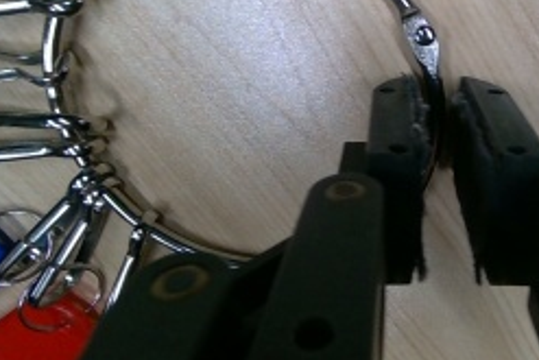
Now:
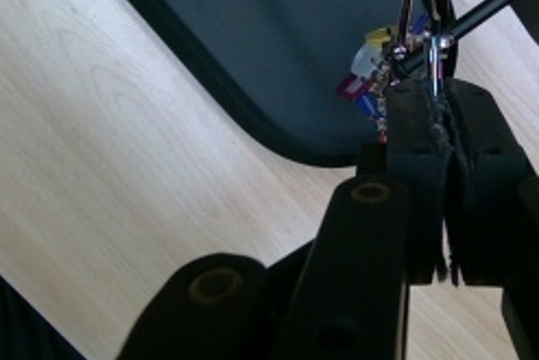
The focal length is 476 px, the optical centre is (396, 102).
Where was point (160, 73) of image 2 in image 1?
out of view
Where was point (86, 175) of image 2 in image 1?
out of view
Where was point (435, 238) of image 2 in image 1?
on the gripper
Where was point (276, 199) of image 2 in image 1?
out of view
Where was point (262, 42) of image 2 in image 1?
out of view
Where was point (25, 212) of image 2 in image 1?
out of view
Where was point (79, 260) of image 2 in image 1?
out of view
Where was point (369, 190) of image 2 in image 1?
on the gripper
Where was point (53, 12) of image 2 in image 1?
out of view
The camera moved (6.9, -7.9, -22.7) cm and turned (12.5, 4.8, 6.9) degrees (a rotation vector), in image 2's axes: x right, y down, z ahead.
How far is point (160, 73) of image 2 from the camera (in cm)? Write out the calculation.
Same point in image 1: out of view, so can't triangulate
Estimated depth: about 31.3 cm
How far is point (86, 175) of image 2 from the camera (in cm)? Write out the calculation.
Same point in image 1: out of view, so can't triangulate
Estimated depth: about 31.7 cm
